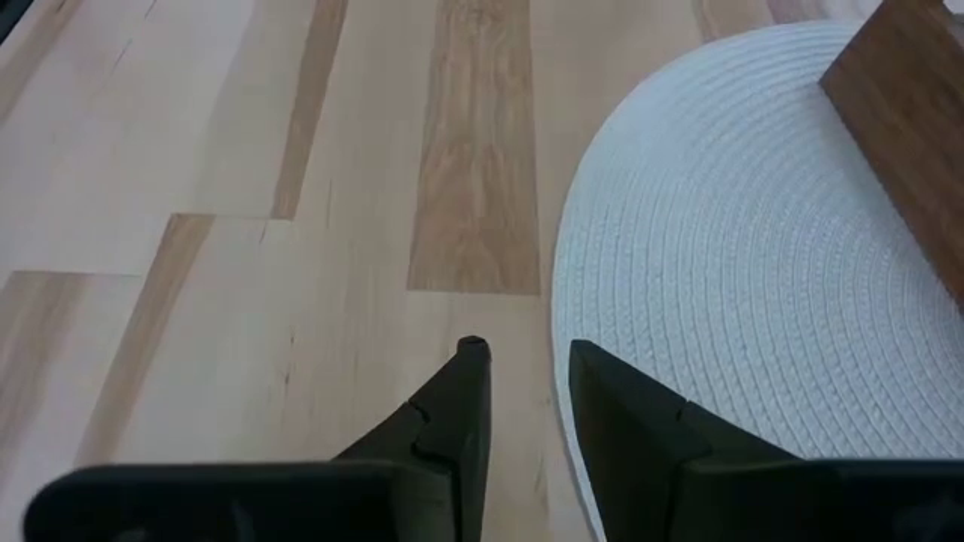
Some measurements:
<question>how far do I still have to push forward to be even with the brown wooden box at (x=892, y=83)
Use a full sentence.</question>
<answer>The gripper's remaining advance to be level with the brown wooden box at (x=892, y=83) is 113 mm.</answer>
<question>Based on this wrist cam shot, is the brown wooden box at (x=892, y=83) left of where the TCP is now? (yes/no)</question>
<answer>No.</answer>
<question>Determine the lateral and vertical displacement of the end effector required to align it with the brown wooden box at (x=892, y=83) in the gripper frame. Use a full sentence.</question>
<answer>The alignment correction needed for the brown wooden box at (x=892, y=83) in the tool frame is 153 mm to the right and 58 mm up.</answer>
